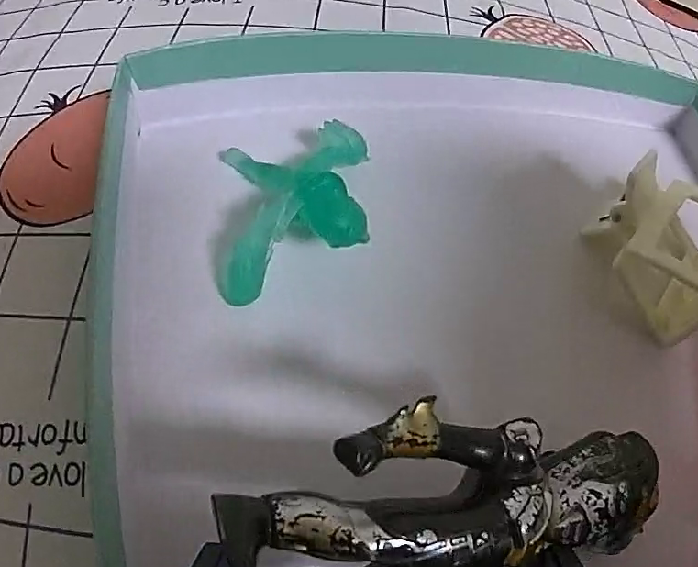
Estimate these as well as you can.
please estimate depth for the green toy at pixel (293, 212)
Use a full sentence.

The range from the camera to the green toy at pixel (293, 212) is 147mm.

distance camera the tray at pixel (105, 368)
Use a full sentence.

The camera is separated from the tray at pixel (105, 368) by 117mm.

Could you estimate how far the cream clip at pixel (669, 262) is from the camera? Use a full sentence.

The picture puts the cream clip at pixel (669, 262) at a depth of 144mm.

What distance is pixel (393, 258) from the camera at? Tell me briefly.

The camera depth at pixel (393, 258) is 165mm.

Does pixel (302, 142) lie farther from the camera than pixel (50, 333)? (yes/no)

yes

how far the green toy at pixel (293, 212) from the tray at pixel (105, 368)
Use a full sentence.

The estimated distance from the tray at pixel (105, 368) to the green toy at pixel (293, 212) is 62mm.

